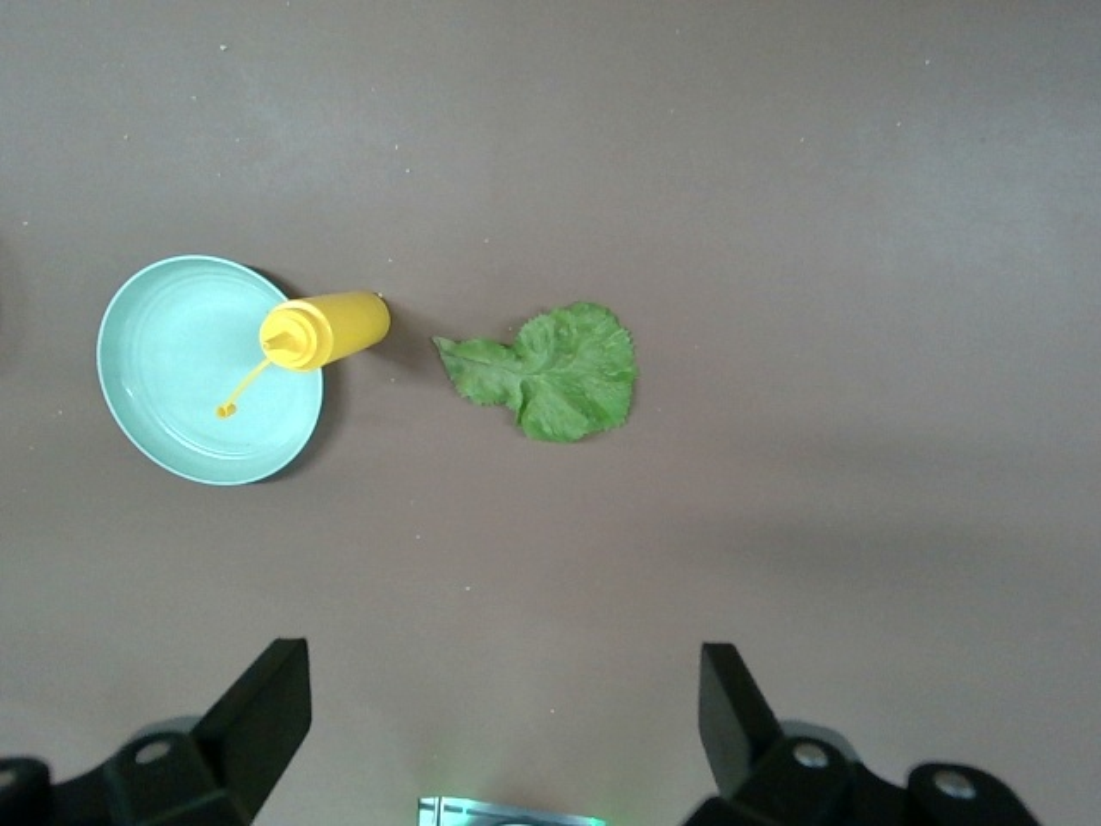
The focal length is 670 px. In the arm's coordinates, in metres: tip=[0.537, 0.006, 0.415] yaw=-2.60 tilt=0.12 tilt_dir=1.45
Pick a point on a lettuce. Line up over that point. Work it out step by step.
Lettuce: at (547, 369)
Spot straight below the gripper: (572, 386)
Gap right in the picture: about -0.020 m
Gap up in the picture: about 0.015 m
Picture right, in the arm's axes = (cos(yaw), sin(yaw)) = (cos(-2.60), sin(-2.60)) = (-0.857, -0.516)
Picture up, in the arm's axes = (-sin(yaw), cos(yaw)) = (0.516, -0.857)
Move = gap right * picture right + gap up * picture up = -0.020 * (-0.857, -0.516) + 0.015 * (0.516, -0.857) = (0.025, -0.003) m
New position = tip + move = (0.537, 0.006) + (0.025, -0.003) = (0.562, 0.003) m
Distance to move = sqrt(0.025^2 + (-0.003)^2) = 0.025 m
Lined up to begin with (within 0.02 m)? 0.025 >= 0.02, so no
